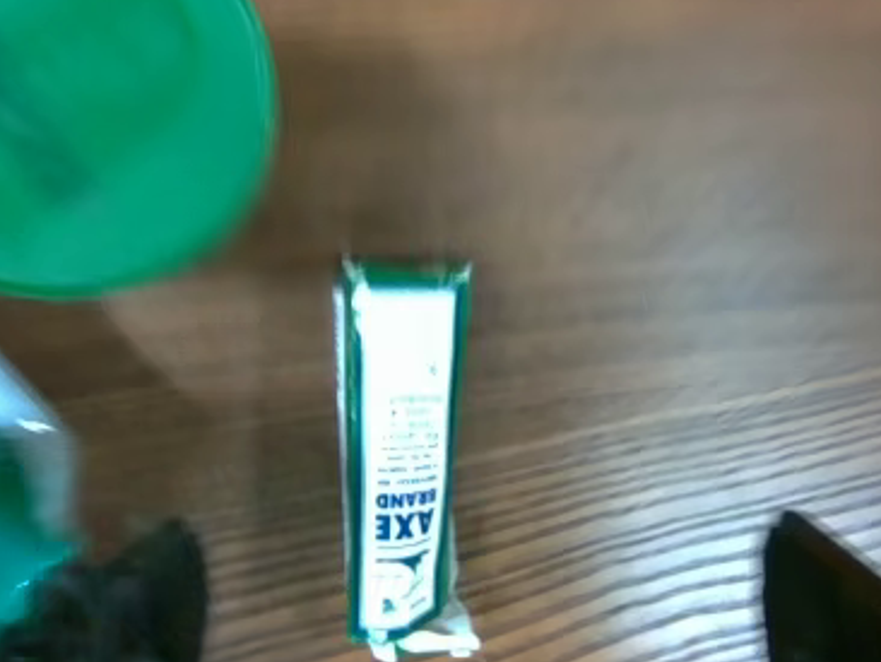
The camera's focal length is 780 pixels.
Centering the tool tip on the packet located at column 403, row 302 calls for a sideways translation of 2.1cm left.
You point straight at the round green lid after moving 7.1cm left and 4.6cm up.
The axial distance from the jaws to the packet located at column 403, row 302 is 10.3cm.
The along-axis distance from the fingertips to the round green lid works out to 5.0cm.
